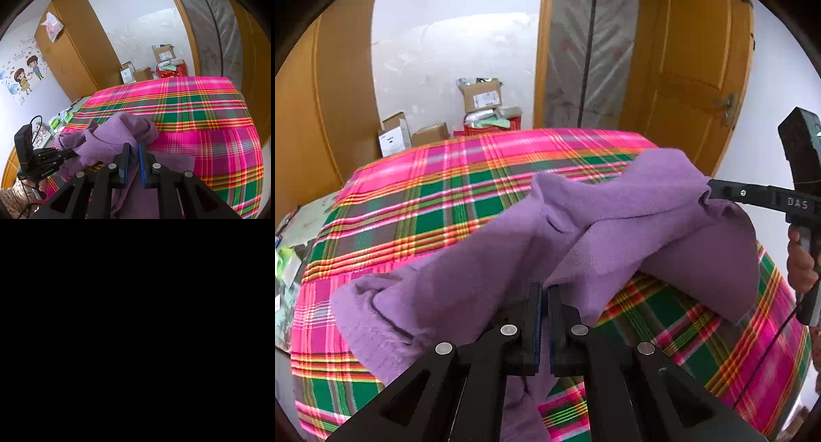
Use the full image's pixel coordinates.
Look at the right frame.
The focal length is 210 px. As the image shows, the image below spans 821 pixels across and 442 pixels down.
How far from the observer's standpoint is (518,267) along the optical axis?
0.14m

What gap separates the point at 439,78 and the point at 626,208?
4.080ft

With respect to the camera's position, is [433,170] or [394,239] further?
[433,170]

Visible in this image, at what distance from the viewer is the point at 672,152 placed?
0.537 ft

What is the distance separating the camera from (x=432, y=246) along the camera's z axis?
20.6 cm

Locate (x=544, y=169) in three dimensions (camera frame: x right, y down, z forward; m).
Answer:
(-0.004, -0.104, 0.328)

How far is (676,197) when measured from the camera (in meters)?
0.14

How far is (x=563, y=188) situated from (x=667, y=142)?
4.434 feet

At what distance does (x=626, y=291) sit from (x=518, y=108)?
1030 mm

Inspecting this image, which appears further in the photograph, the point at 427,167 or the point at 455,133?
the point at 455,133

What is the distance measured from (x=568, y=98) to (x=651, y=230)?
1.61 metres

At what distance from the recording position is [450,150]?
0.37 meters

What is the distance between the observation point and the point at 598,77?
127.7 centimetres

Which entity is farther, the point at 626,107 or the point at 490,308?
the point at 626,107

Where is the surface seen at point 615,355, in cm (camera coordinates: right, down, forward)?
(2.3, 4.1, 6.0)

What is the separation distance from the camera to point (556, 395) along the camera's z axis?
4.78 inches

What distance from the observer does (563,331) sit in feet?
0.26
